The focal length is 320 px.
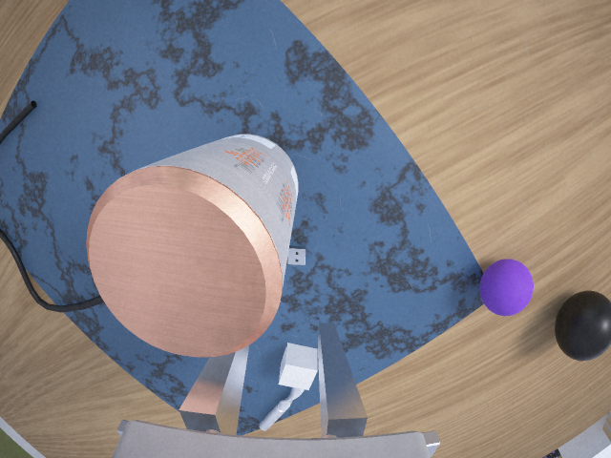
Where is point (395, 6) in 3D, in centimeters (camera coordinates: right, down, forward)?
(5.5, -13.7, 15.5)

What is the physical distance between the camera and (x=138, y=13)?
6.13 inches

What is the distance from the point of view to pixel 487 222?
8.05 inches

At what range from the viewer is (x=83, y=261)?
0.733 feet

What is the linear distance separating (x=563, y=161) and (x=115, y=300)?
0.29 meters

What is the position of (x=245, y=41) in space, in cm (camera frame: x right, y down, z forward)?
(-3.6, -11.3, 16.6)

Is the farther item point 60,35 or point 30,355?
point 30,355

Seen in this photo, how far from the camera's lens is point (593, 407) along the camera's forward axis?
0.32 meters

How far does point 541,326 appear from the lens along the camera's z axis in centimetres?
24.1

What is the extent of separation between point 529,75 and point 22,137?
1.309 ft

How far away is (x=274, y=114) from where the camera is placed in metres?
0.18

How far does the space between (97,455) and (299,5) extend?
0.68 m

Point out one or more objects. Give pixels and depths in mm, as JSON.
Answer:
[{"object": "can", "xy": [197, 245], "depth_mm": 80}, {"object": "cube", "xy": [298, 366], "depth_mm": 222}, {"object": "ball", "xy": [506, 287], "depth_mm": 182}]

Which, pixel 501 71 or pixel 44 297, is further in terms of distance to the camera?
pixel 44 297

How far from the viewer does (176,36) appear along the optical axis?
16.3 centimetres

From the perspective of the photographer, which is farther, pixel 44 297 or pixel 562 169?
pixel 44 297

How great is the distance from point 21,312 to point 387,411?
1.394ft

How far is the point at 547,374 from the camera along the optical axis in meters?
0.27
